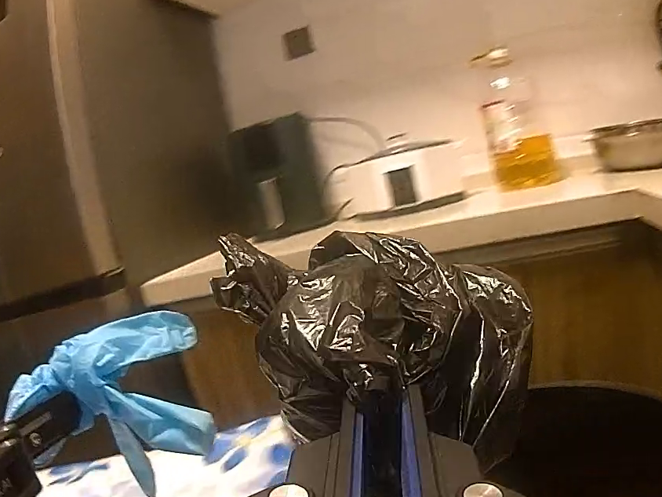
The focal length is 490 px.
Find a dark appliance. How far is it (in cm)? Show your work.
Location: (276, 167)
Edge pixels: (238, 186), (320, 167)
Span in the image = sqrt((320 - 238)^2 + (186 - 167)^2) = 84 px
True span: about 21.8 cm
Depth = focal length * true span / span in the image = 490 * 21.8 / 84 = 127.2 cm
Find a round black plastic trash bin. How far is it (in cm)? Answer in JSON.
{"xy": [599, 454], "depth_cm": 33.4}
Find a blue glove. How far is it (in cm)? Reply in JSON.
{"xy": [89, 362], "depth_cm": 17.9}
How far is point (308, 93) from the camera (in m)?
1.336
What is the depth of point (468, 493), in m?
0.080
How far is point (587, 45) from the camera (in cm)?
113.4
